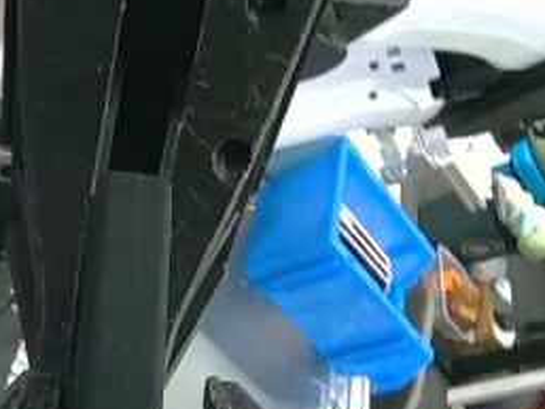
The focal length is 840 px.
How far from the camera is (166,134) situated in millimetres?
179

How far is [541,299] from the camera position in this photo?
12.169ft

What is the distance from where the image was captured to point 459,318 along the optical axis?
127.55 inches

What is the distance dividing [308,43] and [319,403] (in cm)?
74.4

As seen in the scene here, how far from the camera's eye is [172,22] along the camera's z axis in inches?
7.13

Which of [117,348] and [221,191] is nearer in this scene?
[117,348]

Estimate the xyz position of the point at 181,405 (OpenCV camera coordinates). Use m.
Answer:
(-0.078, 0.172, 0.699)

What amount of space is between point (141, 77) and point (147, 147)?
1.6 cm

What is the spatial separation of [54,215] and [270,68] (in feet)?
0.18

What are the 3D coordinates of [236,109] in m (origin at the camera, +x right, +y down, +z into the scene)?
(-0.008, -0.020, 0.177)

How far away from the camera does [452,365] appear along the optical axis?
3267mm

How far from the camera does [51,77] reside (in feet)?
0.55

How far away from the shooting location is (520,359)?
10.461 ft

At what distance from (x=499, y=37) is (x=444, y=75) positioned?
0.07 metres

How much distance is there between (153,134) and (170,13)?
0.03 m

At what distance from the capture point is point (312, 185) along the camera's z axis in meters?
0.86

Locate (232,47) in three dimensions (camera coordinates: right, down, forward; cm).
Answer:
(-0.9, -3.1, 17.2)

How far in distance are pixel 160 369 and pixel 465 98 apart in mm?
442

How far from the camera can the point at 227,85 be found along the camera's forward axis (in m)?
0.17
